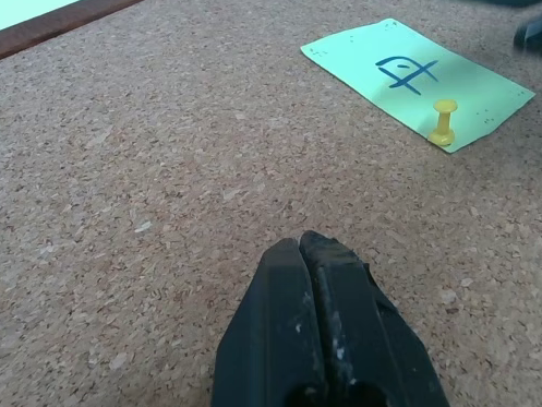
**Question:** Is the spot at pixel column 303, row 201 in excess of 5 centimetres from the lens? Reply YES or NO.
**Answer:** YES

**Question:** Locate the green note and estimate the distance from the camera (centimeters).
**Answer:** column 413, row 81, 16.1 centimetres

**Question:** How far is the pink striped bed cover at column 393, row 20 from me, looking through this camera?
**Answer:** Not visible

**Question:** Depth to the spot at pixel column 35, row 292, please.
**Answer:** 9.8 centimetres

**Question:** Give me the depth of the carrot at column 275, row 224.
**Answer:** Not visible

